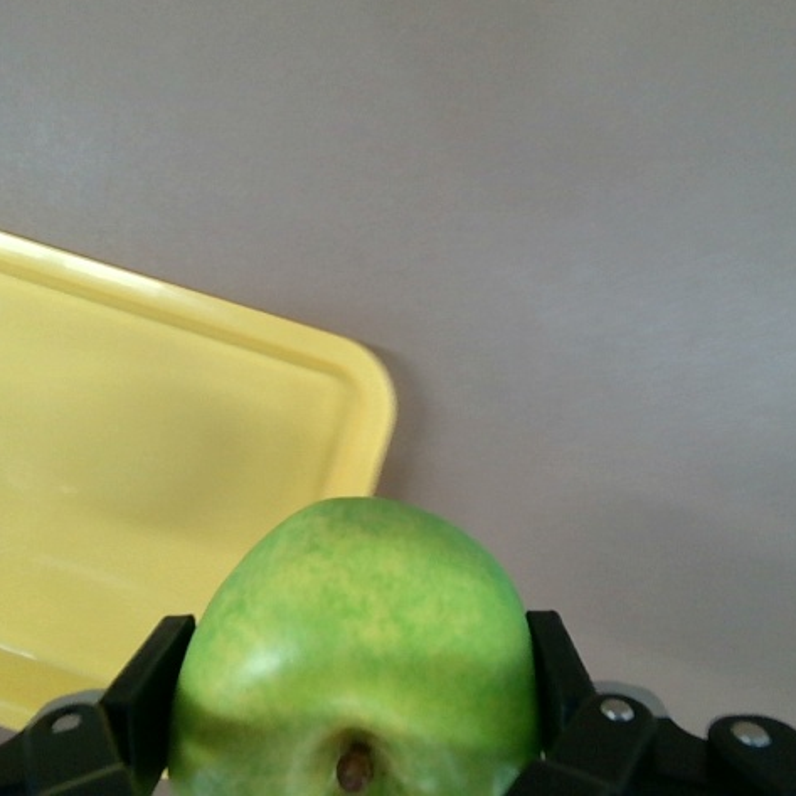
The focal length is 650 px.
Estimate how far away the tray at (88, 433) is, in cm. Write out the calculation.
Actual size ≈ 26.5 cm
Edges: (0, 724), (138, 274)
Size in the image = √((138 - 0)² + (724 - 274)²) = 471 px
Distance from the camera = focal length · actual size / size in the image = 650 · 26.5 / 471 = 36.6 cm
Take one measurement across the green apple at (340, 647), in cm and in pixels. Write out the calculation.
Actual size ≈ 7.2 cm
Edges: (189, 647), (530, 647)
Size in the image = 530 - 189 = 341 px
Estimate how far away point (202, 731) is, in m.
0.126
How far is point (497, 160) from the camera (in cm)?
33.7
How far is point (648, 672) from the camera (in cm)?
36.8
